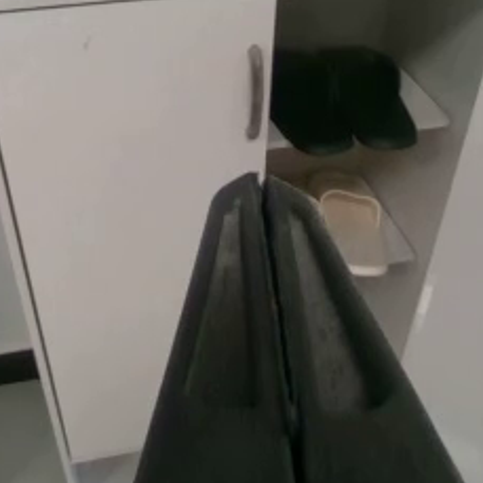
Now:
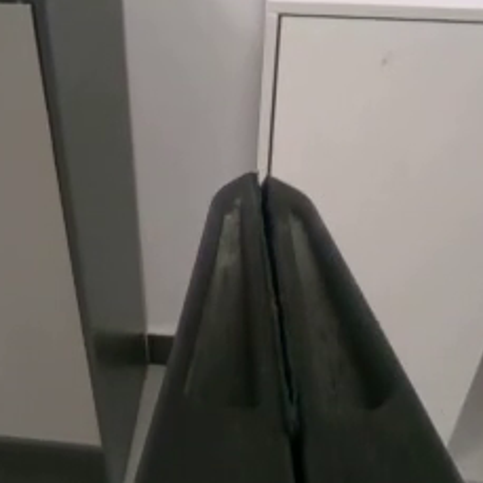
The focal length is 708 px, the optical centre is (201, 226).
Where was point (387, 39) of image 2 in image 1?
[81, 24]
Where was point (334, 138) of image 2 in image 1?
[59, 128]
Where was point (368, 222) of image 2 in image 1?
[115, 204]
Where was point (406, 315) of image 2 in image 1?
[177, 285]
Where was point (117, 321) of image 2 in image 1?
out of view
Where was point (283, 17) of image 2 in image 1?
out of view
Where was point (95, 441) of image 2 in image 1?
out of view
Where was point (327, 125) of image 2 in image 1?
[49, 117]
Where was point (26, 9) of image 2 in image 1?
out of view
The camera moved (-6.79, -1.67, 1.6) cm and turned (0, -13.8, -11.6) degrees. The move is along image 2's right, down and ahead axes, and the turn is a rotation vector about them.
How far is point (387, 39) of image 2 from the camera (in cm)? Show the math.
In image 1: (81, 24)
Lens distortion: small
With the camera's turn undone = (81, 24) rotated by (0, 13.8, 11.6) degrees = (294, 22)
Parallax in x = 294 − 387 = -93 px
Pixels from centre = 294 − 201 = 93 px
Depth = (focal length × move right − pixels from centre × move ahead) ÷ parallax = (708 × (-6.79) − 93 × 1.6) ÷ (-93) = (-4807.32 − 148.8) ÷ (-93) = -4956.12 ÷ (-93) = 53.3 cm
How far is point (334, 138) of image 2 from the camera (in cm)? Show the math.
In image 1: (59, 128)
Lens distortion: small
With the camera's turn undone = (59, 128) rotated by (0, 13.8, 11.6) degrees = (252, 120)
Parallax in x = 252 − 334 = -82 px
Pixels from centre = 252 − 201 = 51 px
Depth = (focal length × move right − pixels from centre × move ahead) ÷ parallax = (708 × (-6.79) − 51 × 1.6) ÷ (-82) = (-4807.32 − 81.6) ÷ (-82) = -4888.92 ÷ (-82) = 59.6 cm
